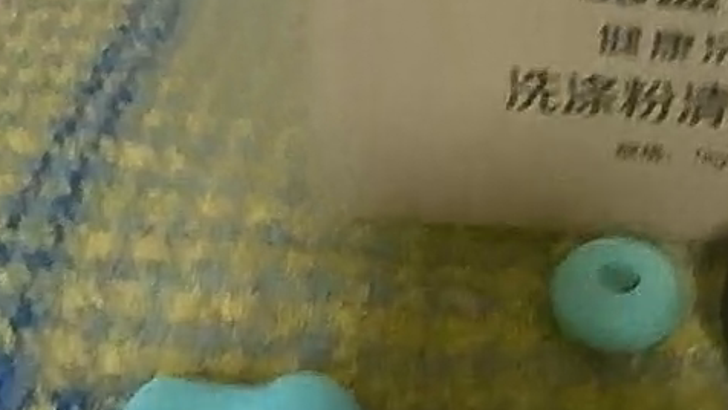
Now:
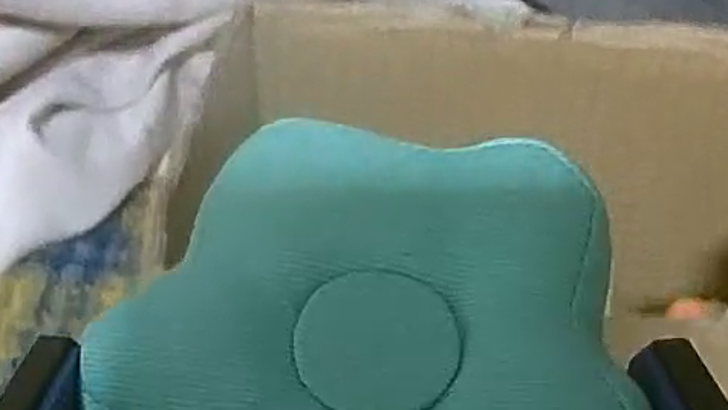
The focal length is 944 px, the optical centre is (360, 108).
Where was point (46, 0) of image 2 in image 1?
out of view
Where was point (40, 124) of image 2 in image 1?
out of view
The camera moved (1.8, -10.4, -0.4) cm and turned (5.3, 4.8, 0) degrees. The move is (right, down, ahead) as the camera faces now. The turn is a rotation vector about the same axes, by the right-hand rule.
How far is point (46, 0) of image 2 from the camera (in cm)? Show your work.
Match in image 1: out of view, so can't triangulate
Depth by eye ≈ 41.2 cm
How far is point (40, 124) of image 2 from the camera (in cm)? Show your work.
Match in image 1: out of view, so can't triangulate
Depth by eye ≈ 43.1 cm
